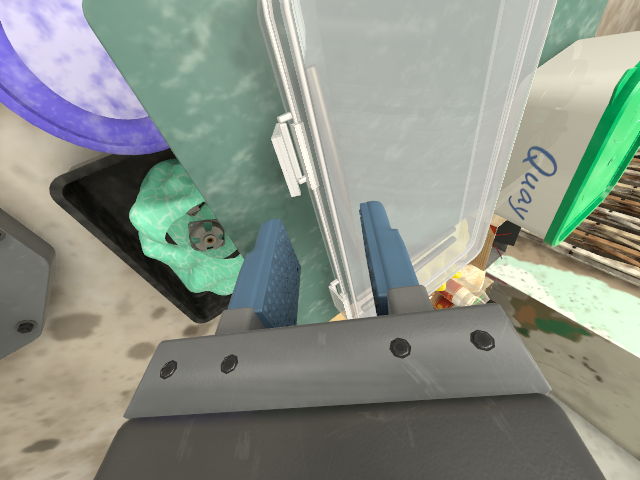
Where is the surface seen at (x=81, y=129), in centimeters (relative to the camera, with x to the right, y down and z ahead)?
(-22.9, -10.6, 24.0)

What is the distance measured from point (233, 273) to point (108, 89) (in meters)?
0.33

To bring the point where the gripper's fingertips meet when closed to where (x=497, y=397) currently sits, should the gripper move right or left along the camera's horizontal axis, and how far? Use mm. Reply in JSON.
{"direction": "right", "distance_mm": 30}

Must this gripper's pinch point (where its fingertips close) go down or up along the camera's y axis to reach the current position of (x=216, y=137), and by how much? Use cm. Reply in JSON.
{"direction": "up", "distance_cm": 5.0}

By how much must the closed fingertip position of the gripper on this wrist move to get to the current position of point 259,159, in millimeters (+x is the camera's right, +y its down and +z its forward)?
(-37, -44, 8)

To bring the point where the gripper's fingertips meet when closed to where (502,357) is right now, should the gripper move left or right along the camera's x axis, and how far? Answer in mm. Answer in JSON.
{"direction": "right", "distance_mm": 34}

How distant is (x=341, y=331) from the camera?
6.4cm

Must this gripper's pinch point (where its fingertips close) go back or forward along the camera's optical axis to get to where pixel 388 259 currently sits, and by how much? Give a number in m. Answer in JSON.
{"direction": "back", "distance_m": 0.045}

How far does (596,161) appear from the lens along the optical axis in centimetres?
21.0

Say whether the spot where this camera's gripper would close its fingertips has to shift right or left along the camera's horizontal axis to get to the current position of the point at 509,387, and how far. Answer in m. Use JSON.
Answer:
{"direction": "right", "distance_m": 0.033}

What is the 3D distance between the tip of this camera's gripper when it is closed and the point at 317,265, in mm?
81

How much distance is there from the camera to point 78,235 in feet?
1.44

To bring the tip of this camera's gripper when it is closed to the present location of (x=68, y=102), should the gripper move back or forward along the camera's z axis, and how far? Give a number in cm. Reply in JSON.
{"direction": "forward", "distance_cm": 9.6}

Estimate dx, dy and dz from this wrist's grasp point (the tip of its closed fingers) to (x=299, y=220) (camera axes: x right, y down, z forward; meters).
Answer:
(-0.018, -0.013, 0.044)

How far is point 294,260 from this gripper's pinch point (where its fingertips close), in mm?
21

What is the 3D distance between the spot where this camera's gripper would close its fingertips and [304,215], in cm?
5.0

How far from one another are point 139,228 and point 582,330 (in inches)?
40.83

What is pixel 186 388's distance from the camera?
62 millimetres

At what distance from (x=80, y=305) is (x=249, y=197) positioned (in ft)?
1.89

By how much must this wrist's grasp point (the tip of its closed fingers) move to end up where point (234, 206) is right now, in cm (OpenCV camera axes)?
(-5.3, -1.9, 1.3)
